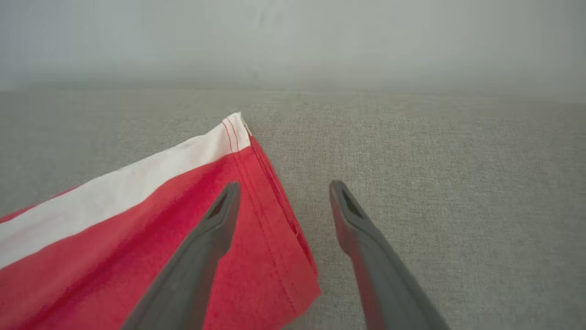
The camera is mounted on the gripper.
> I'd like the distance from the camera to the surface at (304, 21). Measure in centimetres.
I'd say 27.4 cm.
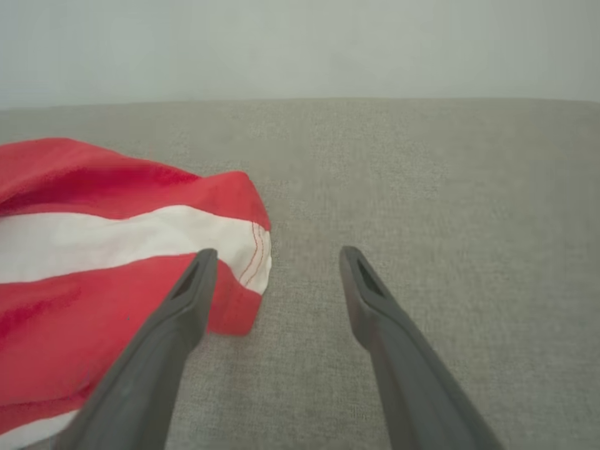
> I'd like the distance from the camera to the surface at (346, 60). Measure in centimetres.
I'd say 46.1 cm.
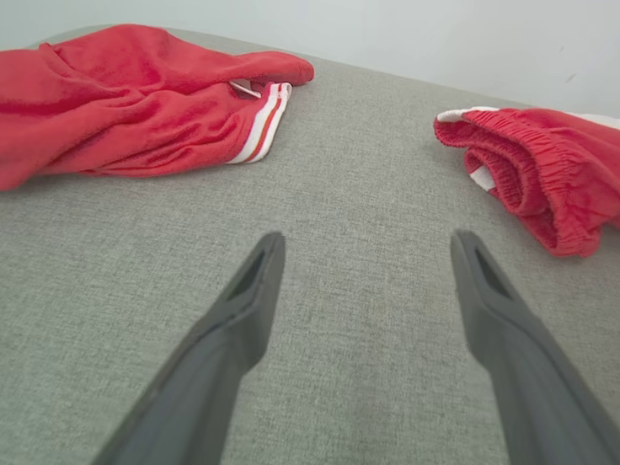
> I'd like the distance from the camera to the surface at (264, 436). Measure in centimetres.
I'd say 15.6 cm.
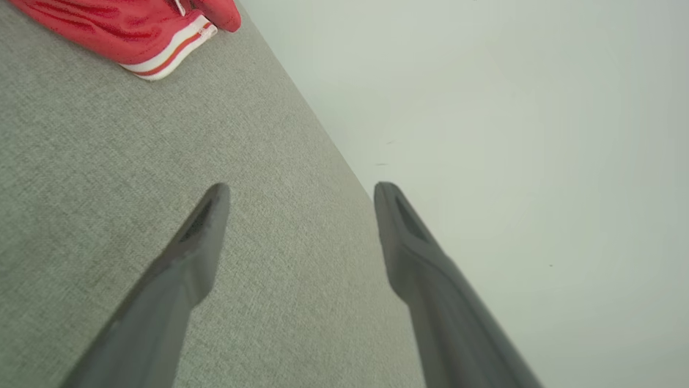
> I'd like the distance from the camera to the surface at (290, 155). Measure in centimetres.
I'd say 31.3 cm.
